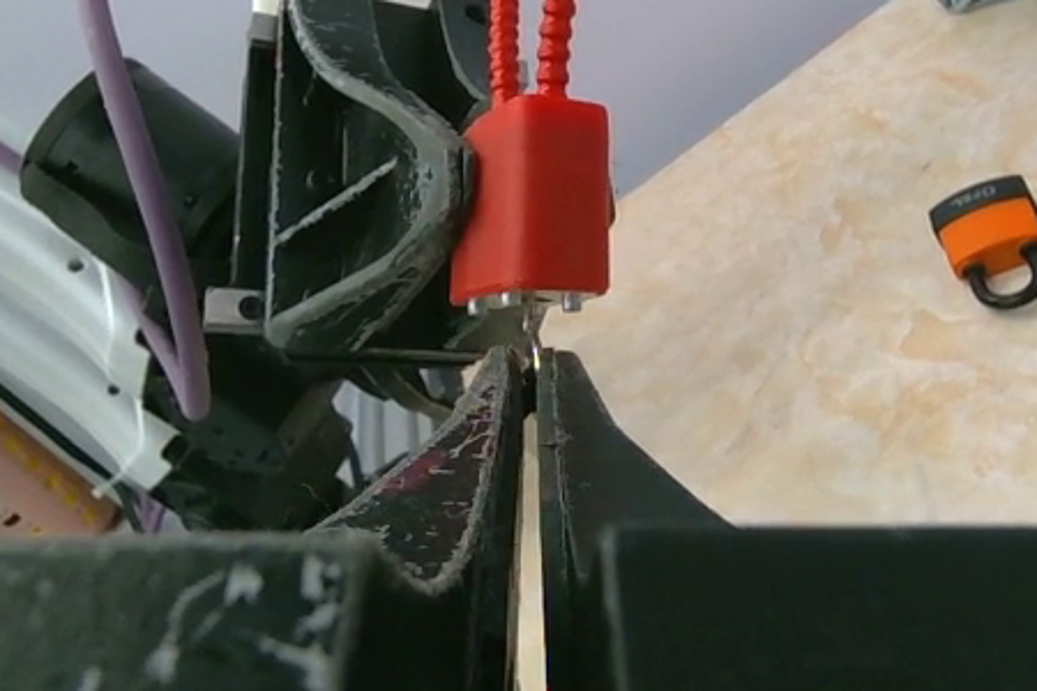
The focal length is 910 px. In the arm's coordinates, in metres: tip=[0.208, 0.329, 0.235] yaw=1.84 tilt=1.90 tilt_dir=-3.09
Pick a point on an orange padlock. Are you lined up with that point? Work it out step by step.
Orange padlock: pixel (987, 224)
Going straight down, the gripper lands at: (541, 367)
Error right in the picture ≈ 0.116 m
Error up in the picture ≈ 0.246 m
Picture right, in the arm's axes = (cos(yaw), sin(yaw)) = (cos(1.84), sin(1.84)) = (-0.266, 0.964)
Picture up, in the arm's axes = (-sin(yaw), cos(yaw)) = (-0.964, -0.266)
Move = error right × picture right + error up × picture up = 0.116 × (-0.266, 0.964) + 0.246 × (-0.964, -0.266) = (-0.268, 0.046) m
New position = tip + move = (0.208, 0.329) + (-0.268, 0.046) = (-0.060, 0.375) m
Length of the move = √((-0.268)² + 0.046²) = 0.272 m
Lined up (within 0.02 m)? 0.272 ≥ 0.02, so no
